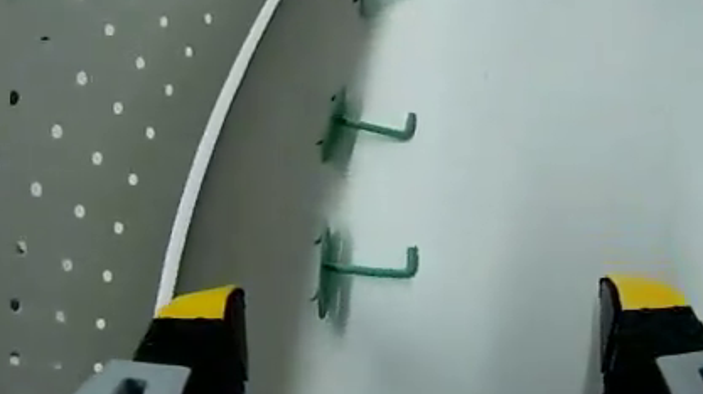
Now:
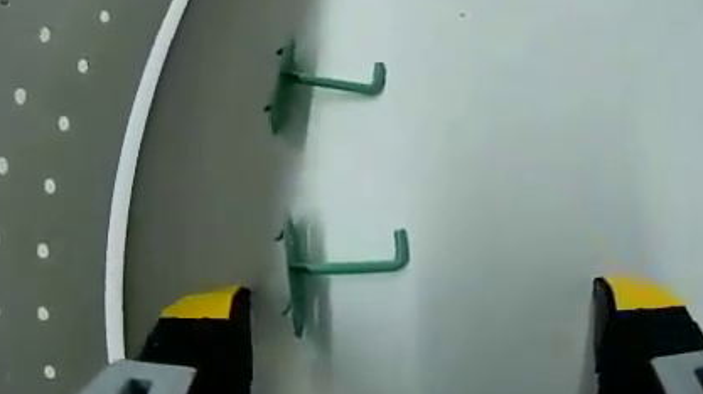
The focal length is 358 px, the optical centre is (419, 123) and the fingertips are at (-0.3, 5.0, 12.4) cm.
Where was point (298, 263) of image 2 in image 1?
[329, 262]
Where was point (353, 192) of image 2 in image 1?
[381, 214]
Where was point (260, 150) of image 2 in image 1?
[312, 173]
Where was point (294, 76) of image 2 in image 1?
[343, 120]
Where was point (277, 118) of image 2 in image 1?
[327, 150]
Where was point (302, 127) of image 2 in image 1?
[346, 159]
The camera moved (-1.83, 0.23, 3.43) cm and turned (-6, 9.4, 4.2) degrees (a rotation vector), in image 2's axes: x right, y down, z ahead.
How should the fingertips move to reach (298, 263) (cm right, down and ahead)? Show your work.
Match in image 1: (329, 262)
Lens distortion: large, but it has little effect on this depth
Corrected for the turn = (329, 262) rotated by (6, -9.4, -4.2) degrees = (277, 235)
Disparity in y = 235 - 263 = -28 px
Pixels from centre = 235 - 123 = 112 px
Depth = (focal length × move down - pixels from centre × move ahead) / disparity = (358 × 0.23 - 112 × 3.43) / (-28) = (82.34 - 384.16) / (-28) = -301.82 / (-28) = 10.8 cm
Right of the camera ≈ -4.0 cm
Down from the camera ≈ 4.7 cm
Offset = (right, down, depth) - fingertips = (-4.0, 4.7, 10.8) - (-0.3, 5.0, 12.4) = (-3.7, -0.3, -1.6) cm
Between the fingers? maybe
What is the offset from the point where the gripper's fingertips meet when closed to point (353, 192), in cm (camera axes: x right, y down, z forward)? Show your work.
Match in image 1: (381, 214)
Lens distortion: small
Corrected for the turn = (381, 214) rotated by (6, -9.4, -4.2) degrees = (327, 182)
Disparity in x = 327 - 353 = -26 px
Pixels from centre = 327 - 419 = -92 px
Depth = (focal length × move right - pixels from centre × move ahead) / disparity = (358 × (-1.83) - (-92) × 3.43) / (-26) = (-655.14 - (-315.56)) / (-26) = -339.58 / (-26) = 13.1 cm
Right of the camera = (x - centre x) × depth / focal length = (353 - 419) × 13.1 / 358 = -2.4 cm
Down from the camera = (y - centre y) × depth / focal length = (192 - 123) × 13.1 / 358 = 2.5 cm
Offset = (right, down, depth) - fingertips = (-2.4, 2.5, 13.1) - (-0.3, 5.0, 12.4) = (-2.1, -2.5, 0.7) cm
Between the fingers? no
